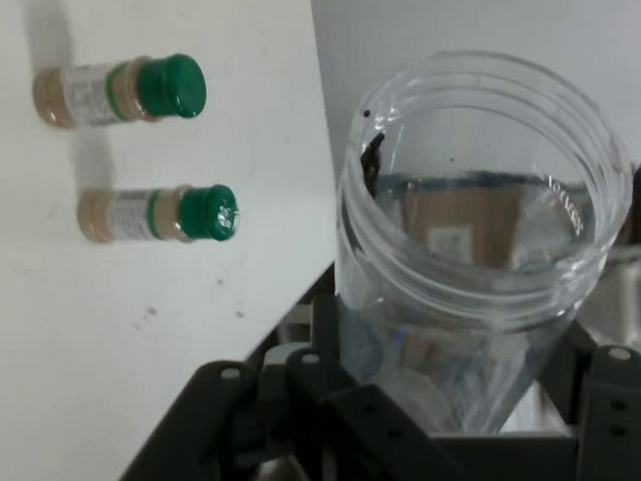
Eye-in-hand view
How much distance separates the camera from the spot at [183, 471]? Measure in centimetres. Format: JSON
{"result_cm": 11}
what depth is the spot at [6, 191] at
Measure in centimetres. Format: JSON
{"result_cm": 40}
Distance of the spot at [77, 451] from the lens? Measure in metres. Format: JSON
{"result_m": 0.44}
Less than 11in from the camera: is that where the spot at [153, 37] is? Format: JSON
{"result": false}
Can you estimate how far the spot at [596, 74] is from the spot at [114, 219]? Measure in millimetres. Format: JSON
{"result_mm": 803}
